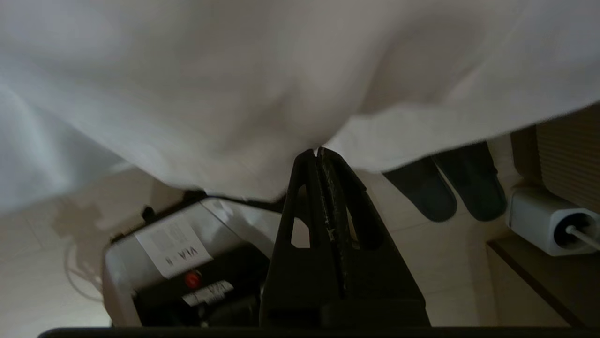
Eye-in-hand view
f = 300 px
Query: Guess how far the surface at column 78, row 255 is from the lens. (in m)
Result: About 0.983 m
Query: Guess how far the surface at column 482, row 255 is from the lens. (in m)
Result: About 0.975 m
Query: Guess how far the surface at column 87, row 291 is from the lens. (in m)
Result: About 1.032 m
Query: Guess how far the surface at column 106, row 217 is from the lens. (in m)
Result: About 0.929 m
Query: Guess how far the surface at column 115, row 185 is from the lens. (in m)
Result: About 0.884 m
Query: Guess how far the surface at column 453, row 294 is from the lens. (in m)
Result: About 1.027 m
